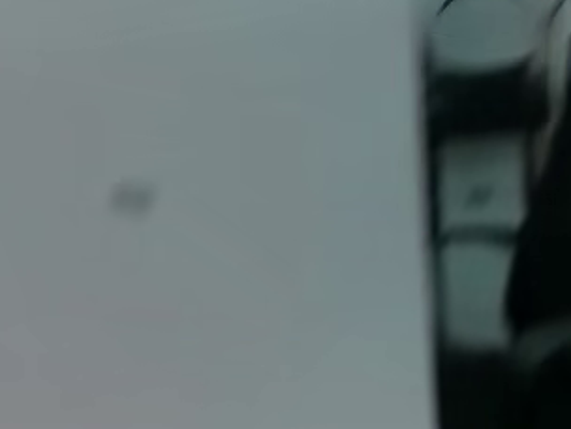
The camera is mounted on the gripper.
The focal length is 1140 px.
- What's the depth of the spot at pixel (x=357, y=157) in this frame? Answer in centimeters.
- Maybe 80.3 cm.
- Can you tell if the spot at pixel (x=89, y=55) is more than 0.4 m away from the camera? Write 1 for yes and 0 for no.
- 1
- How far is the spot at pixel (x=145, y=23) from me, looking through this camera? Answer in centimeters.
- 78.2 cm, roughly.
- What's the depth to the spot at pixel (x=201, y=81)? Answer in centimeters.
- The camera is 79.1 cm from the spot at pixel (x=201, y=81).
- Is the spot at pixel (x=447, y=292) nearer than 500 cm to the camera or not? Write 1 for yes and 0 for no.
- 1
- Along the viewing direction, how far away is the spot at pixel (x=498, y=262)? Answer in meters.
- About 2.566 m from the camera.
